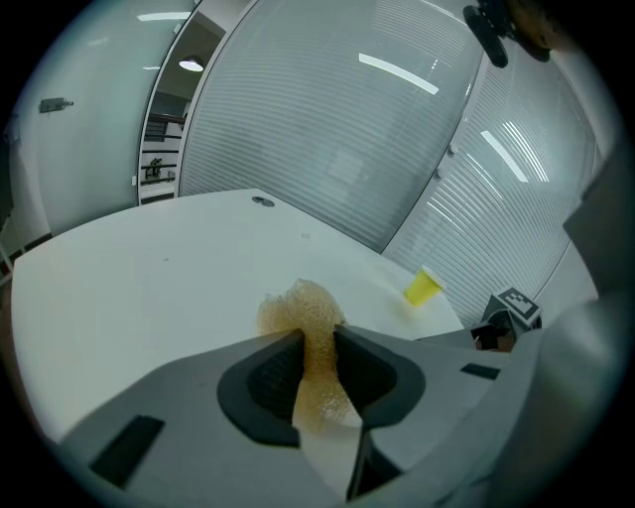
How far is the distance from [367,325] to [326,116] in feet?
1.95

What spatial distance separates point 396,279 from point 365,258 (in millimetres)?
102

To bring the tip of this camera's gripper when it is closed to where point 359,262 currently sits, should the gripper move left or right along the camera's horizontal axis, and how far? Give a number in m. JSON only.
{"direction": "right", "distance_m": 0.096}

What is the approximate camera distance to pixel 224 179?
567 millimetres

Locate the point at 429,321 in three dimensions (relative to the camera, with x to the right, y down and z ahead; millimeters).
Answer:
(254, 158, 274)

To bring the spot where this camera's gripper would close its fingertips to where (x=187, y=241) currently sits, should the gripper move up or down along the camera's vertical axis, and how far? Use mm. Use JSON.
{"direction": "up", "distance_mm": 68}

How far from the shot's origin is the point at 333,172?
1.550ft

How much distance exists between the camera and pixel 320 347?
94mm

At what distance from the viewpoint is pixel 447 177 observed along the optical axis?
37.8 cm

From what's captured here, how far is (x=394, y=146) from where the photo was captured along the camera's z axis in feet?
1.28

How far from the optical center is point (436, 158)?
14.46 inches

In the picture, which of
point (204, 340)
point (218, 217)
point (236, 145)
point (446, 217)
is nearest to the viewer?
point (204, 340)

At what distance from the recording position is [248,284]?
17.2cm

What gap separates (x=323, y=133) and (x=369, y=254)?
427 millimetres

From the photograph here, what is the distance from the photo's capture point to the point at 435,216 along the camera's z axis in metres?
0.44

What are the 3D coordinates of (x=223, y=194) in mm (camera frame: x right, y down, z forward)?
(-237, -146, 332)

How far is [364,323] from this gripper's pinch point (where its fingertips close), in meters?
0.12

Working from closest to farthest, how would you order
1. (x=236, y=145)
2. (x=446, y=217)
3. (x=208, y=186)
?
(x=446, y=217), (x=236, y=145), (x=208, y=186)

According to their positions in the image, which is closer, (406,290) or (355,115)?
(406,290)

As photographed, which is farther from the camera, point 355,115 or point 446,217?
point 446,217

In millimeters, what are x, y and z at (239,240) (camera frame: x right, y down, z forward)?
(-125, -19, 227)

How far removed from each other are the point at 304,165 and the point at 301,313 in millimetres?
518

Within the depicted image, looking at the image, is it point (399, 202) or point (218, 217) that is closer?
point (218, 217)

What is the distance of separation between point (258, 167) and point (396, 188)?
51.2cm

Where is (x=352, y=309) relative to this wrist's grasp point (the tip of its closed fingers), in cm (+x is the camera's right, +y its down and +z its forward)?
(4.6, 3.4, 10.6)

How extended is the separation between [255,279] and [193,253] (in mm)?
89

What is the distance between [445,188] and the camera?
394 millimetres
